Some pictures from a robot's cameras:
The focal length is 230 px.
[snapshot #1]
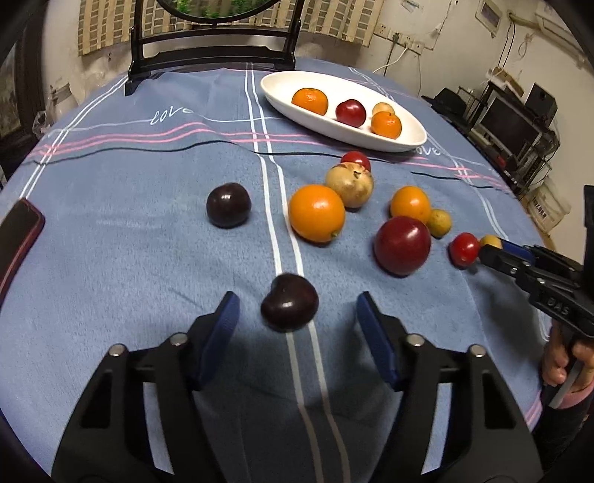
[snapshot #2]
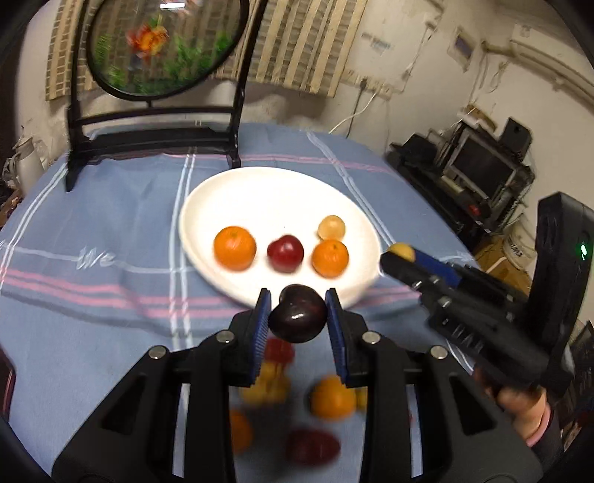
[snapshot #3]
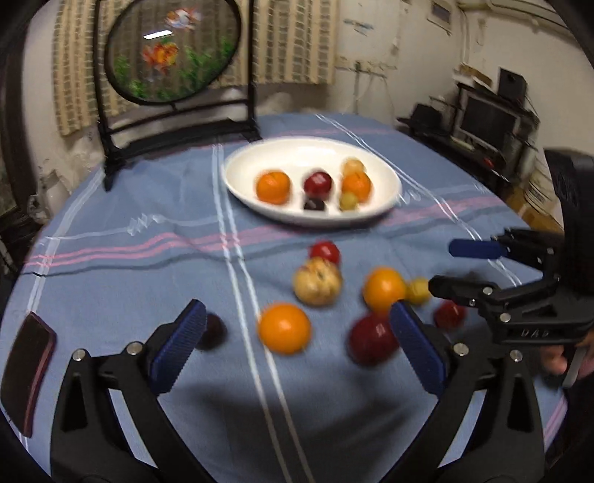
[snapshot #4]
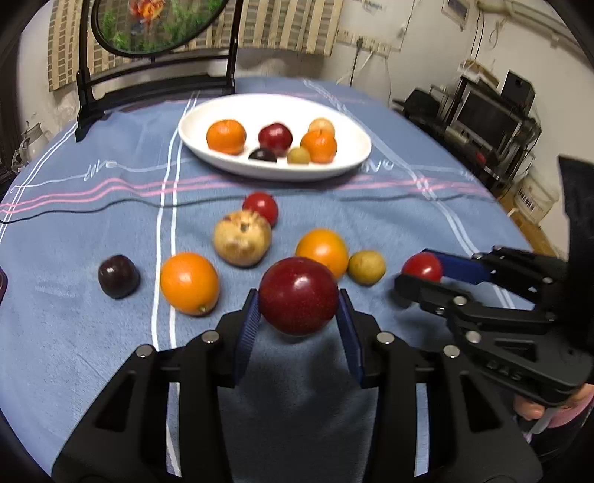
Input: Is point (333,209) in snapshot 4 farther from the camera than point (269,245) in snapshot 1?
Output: Yes.
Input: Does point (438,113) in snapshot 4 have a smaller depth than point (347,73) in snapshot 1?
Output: No.
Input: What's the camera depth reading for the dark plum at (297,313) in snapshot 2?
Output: 106mm.
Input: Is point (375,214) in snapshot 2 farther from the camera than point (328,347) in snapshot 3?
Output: Yes.
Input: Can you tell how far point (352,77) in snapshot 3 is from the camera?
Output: 1012mm.
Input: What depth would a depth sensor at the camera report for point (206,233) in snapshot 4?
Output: 175mm.
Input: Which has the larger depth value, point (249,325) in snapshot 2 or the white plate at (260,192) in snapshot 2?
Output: The white plate at (260,192) in snapshot 2.
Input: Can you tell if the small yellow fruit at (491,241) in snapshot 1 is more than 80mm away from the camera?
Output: Yes.
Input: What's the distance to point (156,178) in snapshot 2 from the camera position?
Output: 321mm.
